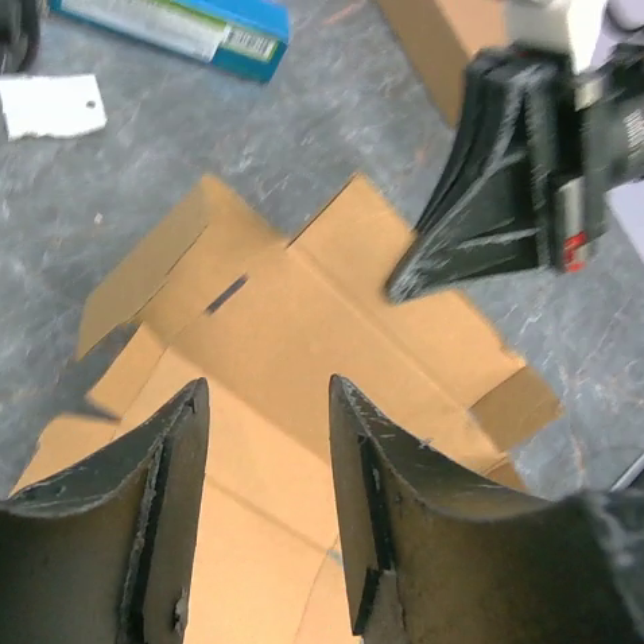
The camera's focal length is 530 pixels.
the white paper tag near (43, 107) z distance from camera - 370 mm.
L/R offset to the white paper tag near (43, 107) - Left 159 mm.
